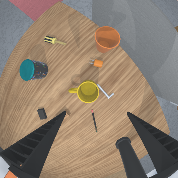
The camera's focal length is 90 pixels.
Q1. Identify whichever of the hex key at 104,92 and the can at 33,70 lies farther from the camera.
A1. hex key

Q2. i need the depth for the pen at 94,120
In centimeters, please. No need to be exact. Digits only.
A2. 37

Q3. If you stretched a string from the hex key at 104,92 straight to the pen at 94,120, how long would it be in centimeters? No need to be exact. Digits only.
A3. 14

Q4. Which has the lower depth value, the cup at 106,38 or the spot at pixel 116,96?
A4. cup at 106,38

Q5. Distance of the block at 42,113 relative to the screwdriver at 52,40 in centimeters? No need to be exact. Digits only.
A5. 33

Q6. From where the camera stands, is the block at 42,113 or the plug at 97,63 closer?
A6. plug

Q7. Relative to the camera, is the mug at 86,91 nearer than the spot at pixel 35,75? Yes or no?
A7. No

Q8. what is distance of the spot at pixel 127,44 to the camera
In centimeters, please. No need to be exact. Digits only.
A8. 67

